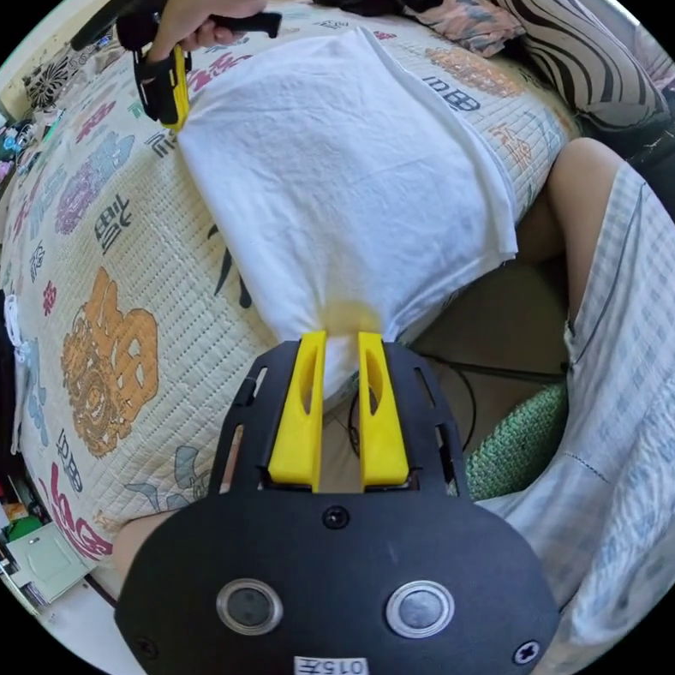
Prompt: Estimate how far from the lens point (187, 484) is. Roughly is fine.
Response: About 17 cm

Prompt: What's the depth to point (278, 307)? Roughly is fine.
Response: About 16 cm

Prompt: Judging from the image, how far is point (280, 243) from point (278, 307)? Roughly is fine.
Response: About 5 cm

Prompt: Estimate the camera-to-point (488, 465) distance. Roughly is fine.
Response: About 16 cm

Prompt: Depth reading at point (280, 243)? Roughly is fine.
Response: About 16 cm

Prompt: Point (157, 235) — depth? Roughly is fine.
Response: About 17 cm

